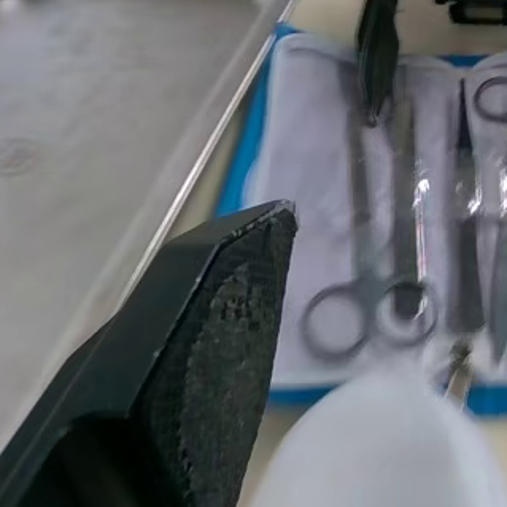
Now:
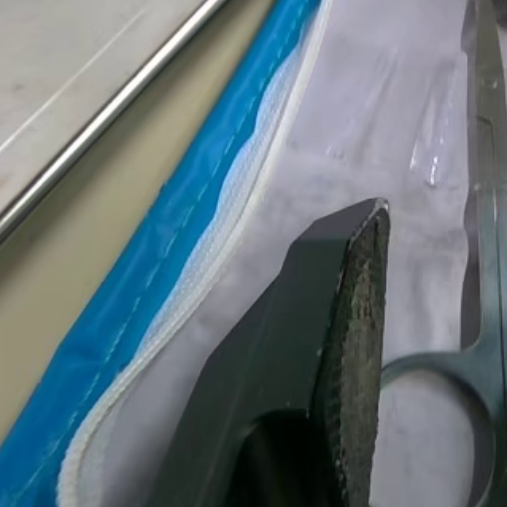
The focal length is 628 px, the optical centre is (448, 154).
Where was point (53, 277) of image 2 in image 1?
hidden
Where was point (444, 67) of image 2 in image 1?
[334, 154]
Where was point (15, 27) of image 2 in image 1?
[94, 173]
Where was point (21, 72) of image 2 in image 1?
[106, 197]
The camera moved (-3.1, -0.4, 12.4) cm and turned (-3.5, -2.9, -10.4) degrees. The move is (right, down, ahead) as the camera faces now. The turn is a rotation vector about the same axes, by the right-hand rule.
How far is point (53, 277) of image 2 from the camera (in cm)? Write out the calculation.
In image 1: hidden, so can't triangulate
Depth ~ 10.9 cm
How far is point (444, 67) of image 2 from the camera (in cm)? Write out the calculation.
In image 1: (334, 154)
Lens distortion: small
Without the rotation = (334, 154) rotated by (3.5, 2.9, 10.4) degrees = (371, 98)
Parallax in x = 371 - 444 = -73 px
Pixels from centre = 371 - 448 = -77 px
Depth = (focal length * move right - pixels from centre * move ahead) / parallax = (628 * (-3.1) - (-77) * 12.4) / (-73) = (-1946.8 - (-954.8)) / (-73) = -992 / (-73) = 13.6 cm
